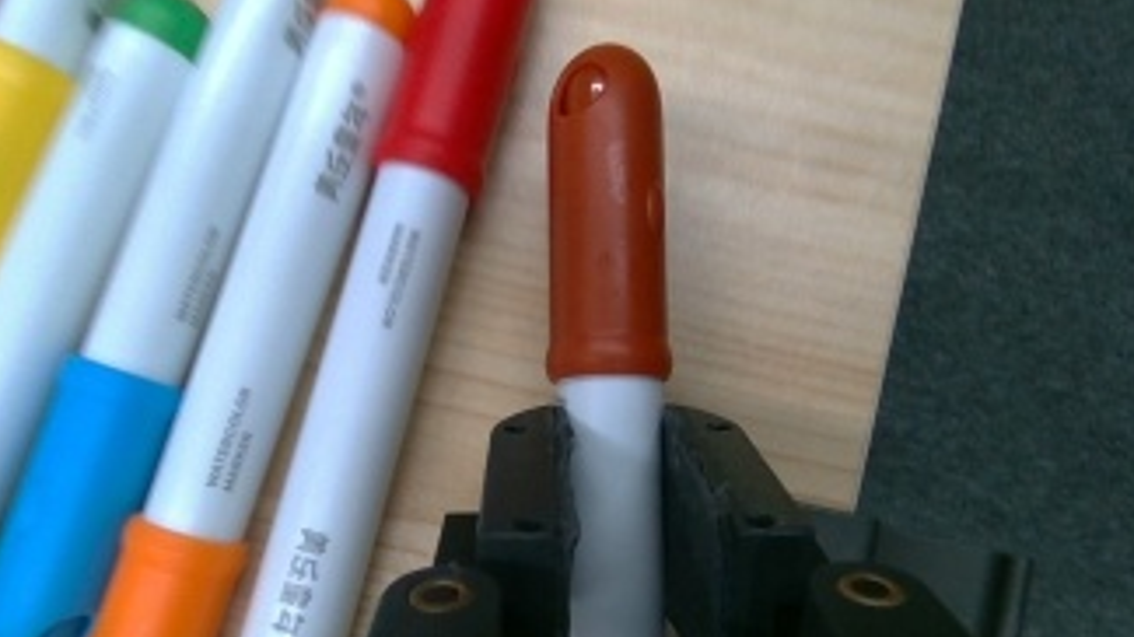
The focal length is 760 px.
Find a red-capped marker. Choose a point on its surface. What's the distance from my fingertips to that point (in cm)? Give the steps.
Where the fingertips would meet: pixel (608, 457), depth ≈ 11.2 cm
Red-capped marker: pixel (442, 47), depth ≈ 11.4 cm
Forward = object depth - fingertip depth = 11.4 - 11.2 = 0.2 cm
Right of the fingertips ≈ -2.5 cm
Down from the fingertips ≈ -6.2 cm
Distance = √(forward² + right² + down²) = √(0.2² + (-2.5)² + (-6.2)²) = 6.7 cm
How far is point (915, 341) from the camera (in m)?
0.78
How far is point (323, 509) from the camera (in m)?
0.11
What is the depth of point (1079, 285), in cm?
78.0
